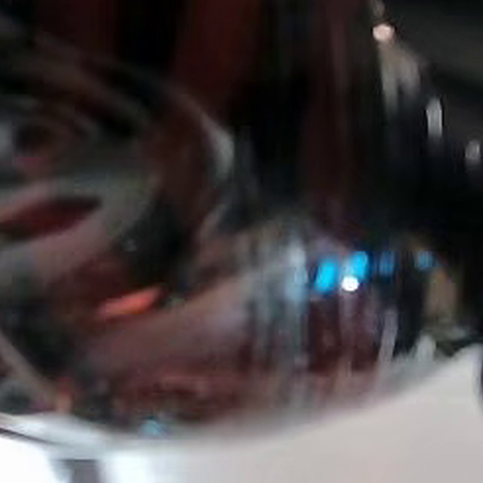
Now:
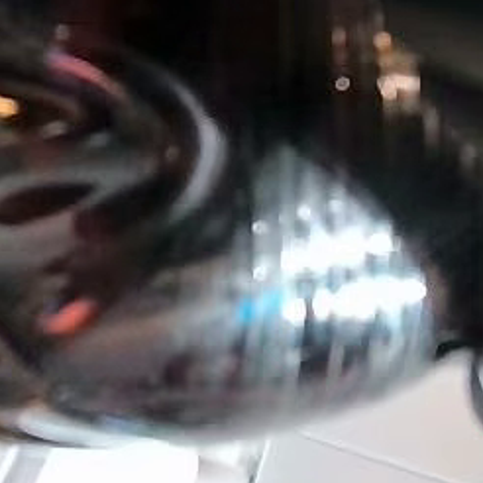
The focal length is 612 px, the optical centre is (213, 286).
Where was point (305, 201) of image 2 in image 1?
moved
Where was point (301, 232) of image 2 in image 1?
moved
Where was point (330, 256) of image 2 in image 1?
moved
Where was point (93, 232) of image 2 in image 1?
moved
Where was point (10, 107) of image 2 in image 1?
moved
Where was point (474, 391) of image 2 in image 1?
on the gripper
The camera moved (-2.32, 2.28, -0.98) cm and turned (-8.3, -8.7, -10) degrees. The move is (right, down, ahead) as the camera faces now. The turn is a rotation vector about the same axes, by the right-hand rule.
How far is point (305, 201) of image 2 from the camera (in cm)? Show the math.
In image 1: it moved, so can't triangulate
Depth by eye ≈ 9.6 cm
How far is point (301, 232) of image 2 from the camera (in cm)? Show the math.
In image 1: it moved, so can't triangulate
Depth by eye ≈ 9.6 cm
